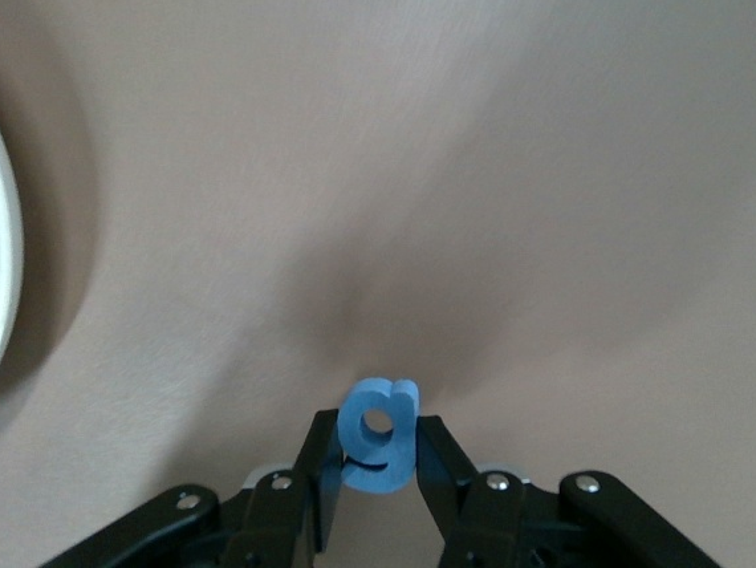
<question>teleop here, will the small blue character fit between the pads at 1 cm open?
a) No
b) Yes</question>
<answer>a) No</answer>
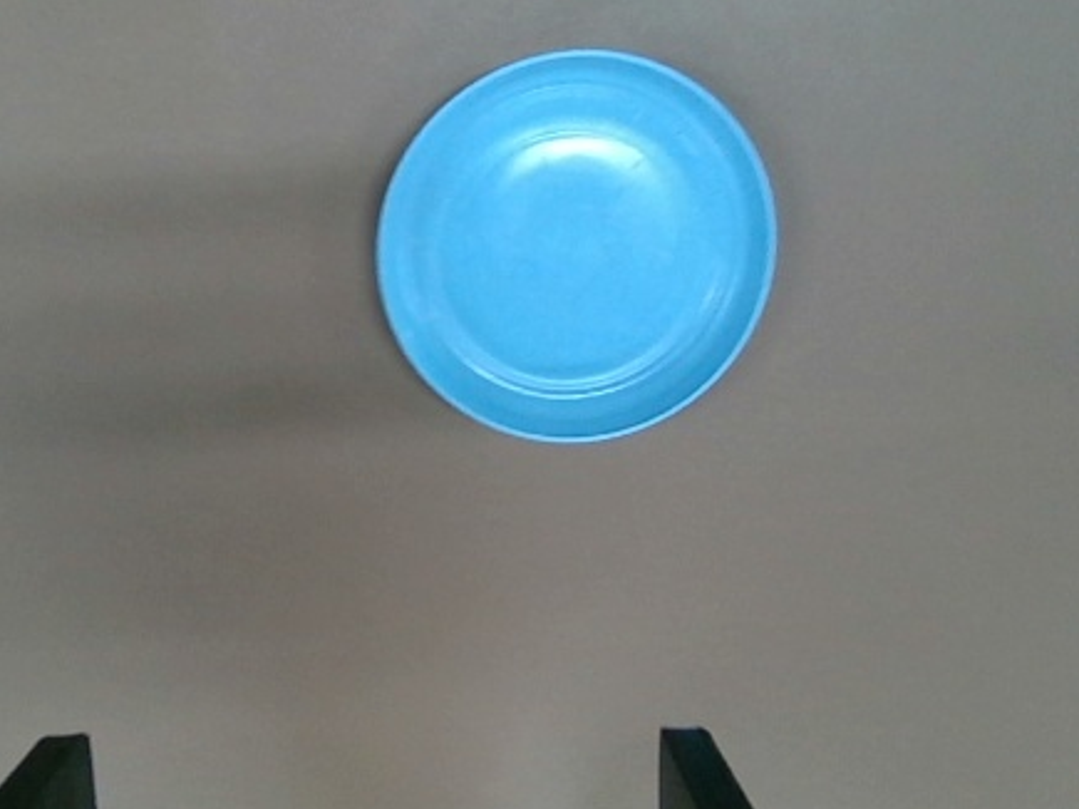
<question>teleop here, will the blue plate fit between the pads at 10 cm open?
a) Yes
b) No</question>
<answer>b) No</answer>
